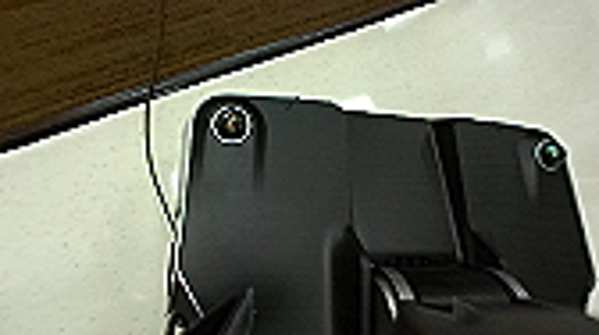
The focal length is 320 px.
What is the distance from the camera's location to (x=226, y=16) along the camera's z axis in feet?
2.524

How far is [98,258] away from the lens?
0.633 metres

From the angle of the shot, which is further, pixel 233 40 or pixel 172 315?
pixel 233 40

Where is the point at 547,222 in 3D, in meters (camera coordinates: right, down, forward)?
(0.415, 0.092, 0.541)

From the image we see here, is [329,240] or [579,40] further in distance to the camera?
[579,40]

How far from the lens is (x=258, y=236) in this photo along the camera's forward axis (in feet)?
1.334

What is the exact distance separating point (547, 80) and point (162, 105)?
1110 millimetres

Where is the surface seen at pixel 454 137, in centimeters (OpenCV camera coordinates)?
(25.7, -5.1, 53.5)

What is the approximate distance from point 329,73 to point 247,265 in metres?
0.568

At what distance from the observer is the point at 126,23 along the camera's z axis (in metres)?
0.708

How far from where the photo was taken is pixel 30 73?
25.41 inches

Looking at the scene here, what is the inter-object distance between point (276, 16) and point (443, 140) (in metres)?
0.519

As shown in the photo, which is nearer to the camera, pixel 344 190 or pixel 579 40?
pixel 344 190

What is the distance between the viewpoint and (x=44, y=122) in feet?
2.112

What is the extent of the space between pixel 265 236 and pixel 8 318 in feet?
1.821

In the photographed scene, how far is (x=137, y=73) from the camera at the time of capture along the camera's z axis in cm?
69.8

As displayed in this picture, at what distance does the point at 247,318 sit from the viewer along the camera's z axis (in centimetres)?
12.6
